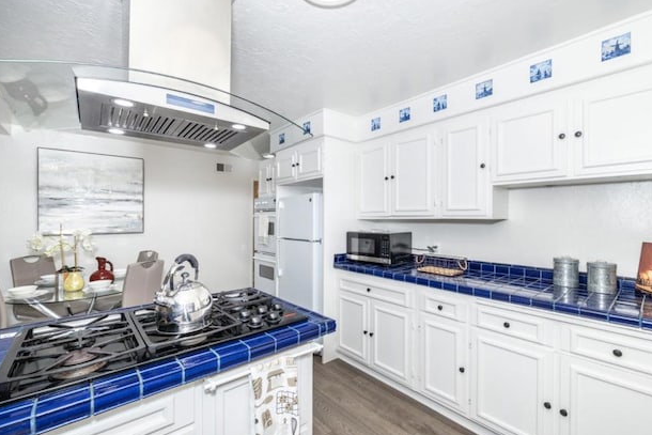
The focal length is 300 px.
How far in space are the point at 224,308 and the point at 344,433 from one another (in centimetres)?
120

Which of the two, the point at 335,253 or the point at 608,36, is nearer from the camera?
the point at 608,36

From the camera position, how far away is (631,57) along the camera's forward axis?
1536 mm

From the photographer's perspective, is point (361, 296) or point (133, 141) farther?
point (133, 141)

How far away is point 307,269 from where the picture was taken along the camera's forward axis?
294 centimetres

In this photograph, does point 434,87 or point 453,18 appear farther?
point 434,87

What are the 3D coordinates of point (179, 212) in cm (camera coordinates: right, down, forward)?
(-190, -7, 393)

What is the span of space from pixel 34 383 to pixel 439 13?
2130 mm

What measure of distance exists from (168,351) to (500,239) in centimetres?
232

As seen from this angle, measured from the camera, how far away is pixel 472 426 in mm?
1913

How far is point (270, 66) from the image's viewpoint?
2.10 meters

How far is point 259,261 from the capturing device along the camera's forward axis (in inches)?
146

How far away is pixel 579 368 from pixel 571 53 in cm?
173

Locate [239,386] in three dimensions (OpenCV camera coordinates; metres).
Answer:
(-0.32, 0.63, 1.13)

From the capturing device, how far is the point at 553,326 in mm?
1560

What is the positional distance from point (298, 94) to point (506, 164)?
5.52 ft

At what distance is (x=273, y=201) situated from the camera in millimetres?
3487

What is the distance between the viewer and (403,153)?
263 cm

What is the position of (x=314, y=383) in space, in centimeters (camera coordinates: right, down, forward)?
(-9, 136, 248)

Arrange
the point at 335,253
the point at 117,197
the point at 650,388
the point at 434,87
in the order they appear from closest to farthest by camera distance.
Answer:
the point at 650,388, the point at 434,87, the point at 335,253, the point at 117,197

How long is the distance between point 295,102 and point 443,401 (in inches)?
103

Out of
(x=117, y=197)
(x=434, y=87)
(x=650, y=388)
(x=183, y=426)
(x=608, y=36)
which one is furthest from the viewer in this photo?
(x=117, y=197)

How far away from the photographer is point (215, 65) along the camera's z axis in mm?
1361
